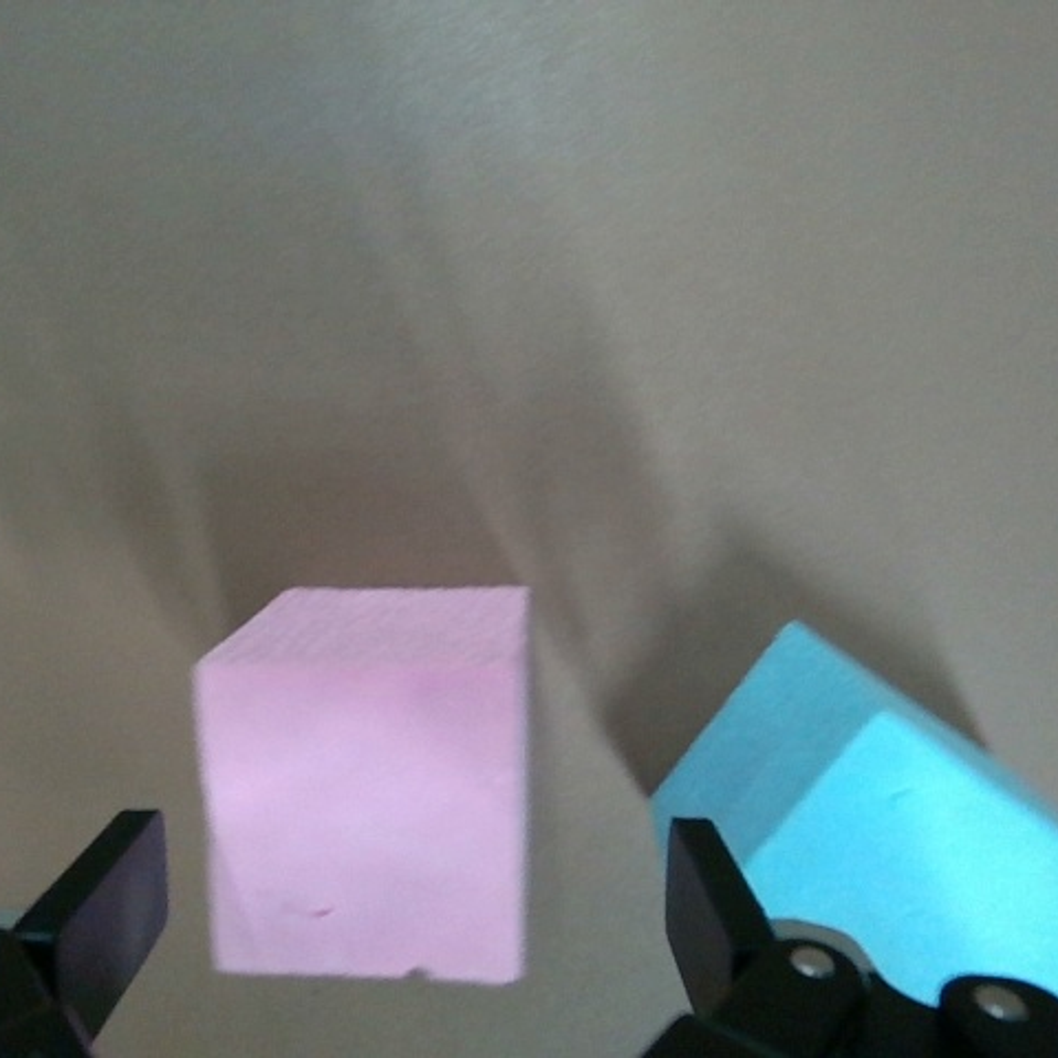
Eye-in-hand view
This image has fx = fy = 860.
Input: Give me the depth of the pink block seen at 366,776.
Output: Looks like 16cm.
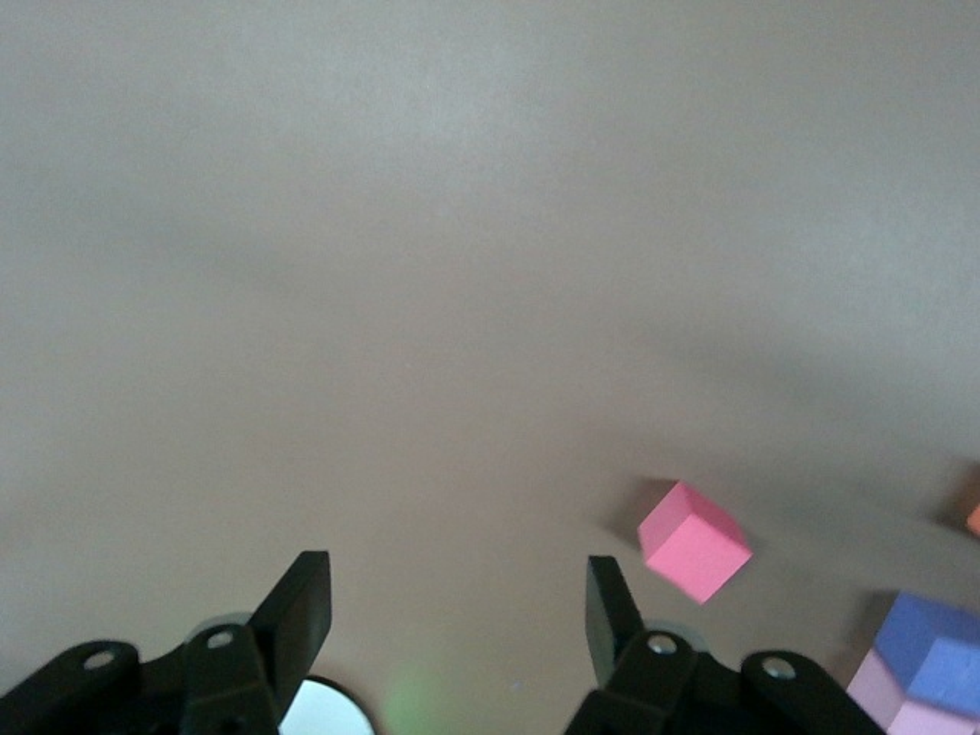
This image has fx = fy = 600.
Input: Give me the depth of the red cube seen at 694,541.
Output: Looks like 47cm.
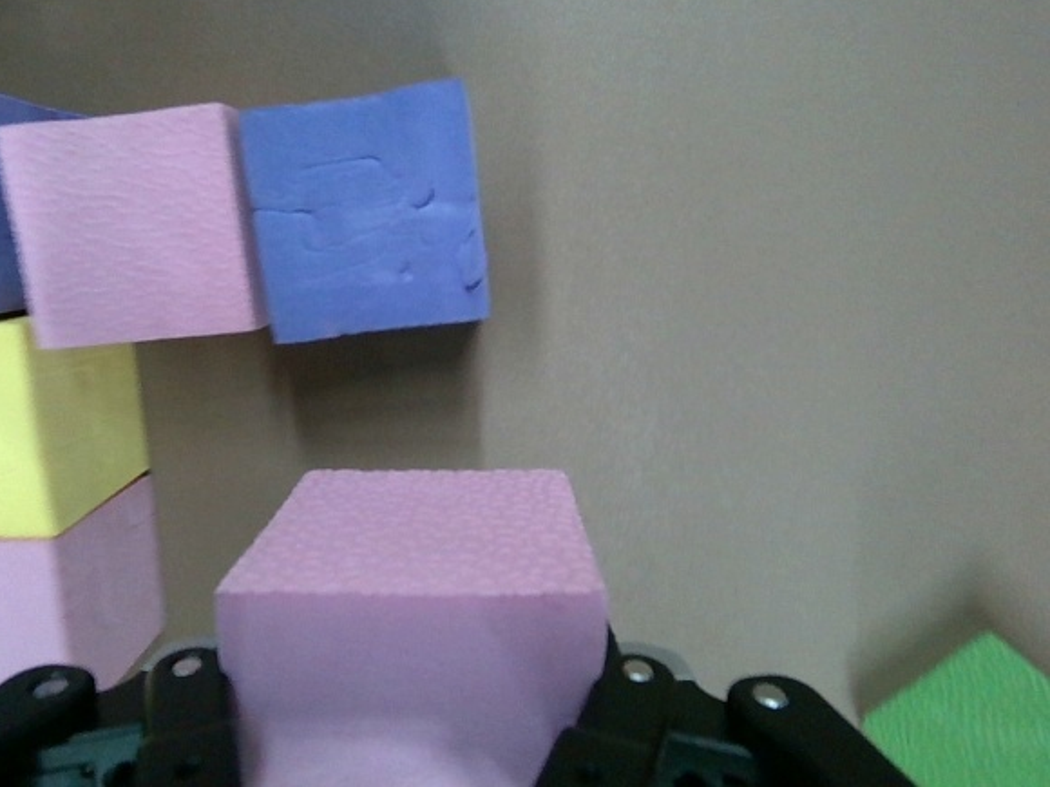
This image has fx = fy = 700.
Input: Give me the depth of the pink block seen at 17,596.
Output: Looks like 21cm.
